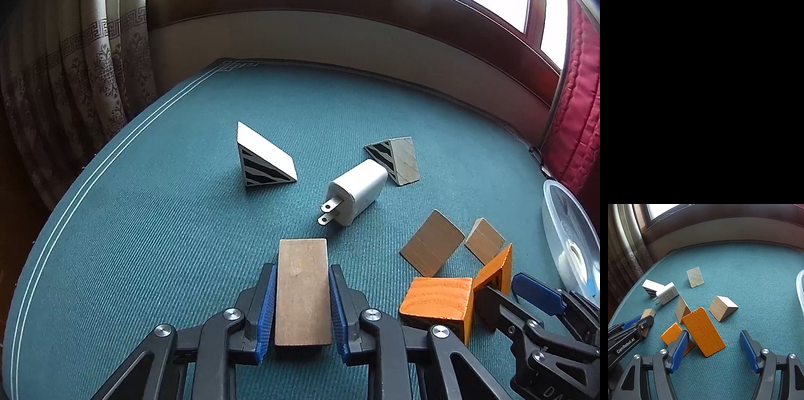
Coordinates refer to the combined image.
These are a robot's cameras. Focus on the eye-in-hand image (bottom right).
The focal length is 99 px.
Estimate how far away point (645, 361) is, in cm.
5.9
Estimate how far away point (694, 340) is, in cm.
11.0
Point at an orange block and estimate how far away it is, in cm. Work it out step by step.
Pixel: (704, 331)
Edge pixels: (693, 338), (714, 326)
Apparent size = sqrt((714 - 693)^2 + (338 - 326)^2) = 24 px
Actual size ≈ 2.9 cm
Depth = focal length * actual size / apparent size = 99 * 2.9 / 24 = 12.0 cm
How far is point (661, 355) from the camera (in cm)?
6.6
